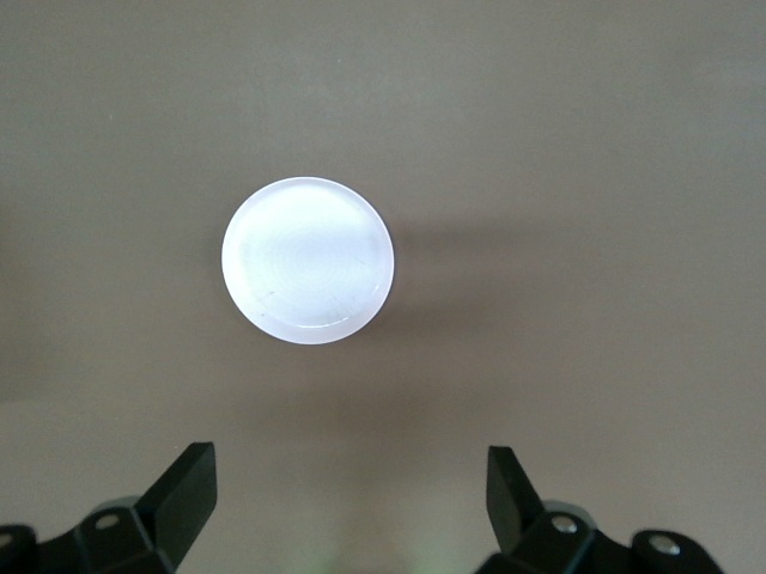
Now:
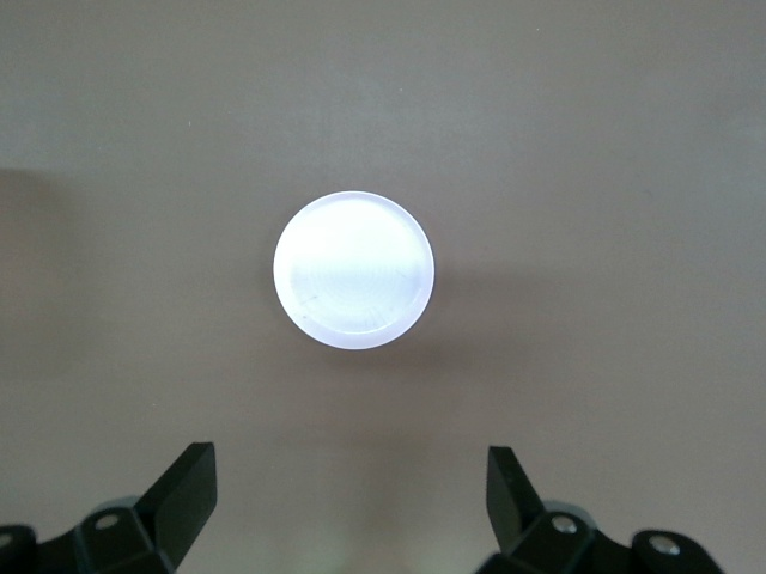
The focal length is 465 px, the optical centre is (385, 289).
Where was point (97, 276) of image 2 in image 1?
[35, 292]
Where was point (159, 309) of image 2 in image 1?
[108, 320]
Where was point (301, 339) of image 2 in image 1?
[261, 337]
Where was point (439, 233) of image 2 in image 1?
[396, 214]
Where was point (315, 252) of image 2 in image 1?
[266, 246]
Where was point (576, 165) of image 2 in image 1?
[535, 128]
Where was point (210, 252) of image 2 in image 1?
[153, 256]
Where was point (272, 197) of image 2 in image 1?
[212, 191]
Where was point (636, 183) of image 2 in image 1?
[600, 142]
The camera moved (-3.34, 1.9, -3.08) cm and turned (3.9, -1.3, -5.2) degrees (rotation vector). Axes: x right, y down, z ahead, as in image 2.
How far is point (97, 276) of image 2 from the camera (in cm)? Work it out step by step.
In image 1: (35, 292)
Lens distortion: small
With the camera's turn undone = (35, 292) rotated by (-3.9, 1.3, 5.2) degrees = (51, 293)
Disparity in x = 51 - 97 = -46 px
Pixels from centre = 51 - 385 = -334 px
Depth = (focal length * move right - pixels from centre * move ahead) / disparity = (465 * (-3.34) - (-334) * (-3.08)) / (-46) = (-1553.1 - 1028.72) / (-46) = -2581.82 / (-46) = 56.1 cm
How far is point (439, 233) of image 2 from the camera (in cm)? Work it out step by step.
In image 1: (396, 214)
Lens distortion: small
With the camera's turn undone = (396, 214) rotated by (-3.9, 1.3, 5.2) degrees = (412, 248)
Disparity in x = 412 - 439 = -27 px
Pixels from centre = 412 - 385 = 27 px
Depth = (focal length * move right - pixels from centre * move ahead) / disparity = (465 * (-3.34) - 27 * (-3.08)) / (-27) = (-1553.1 - (-83.16)) / (-27) = -1469.94 / (-27) = 54.4 cm
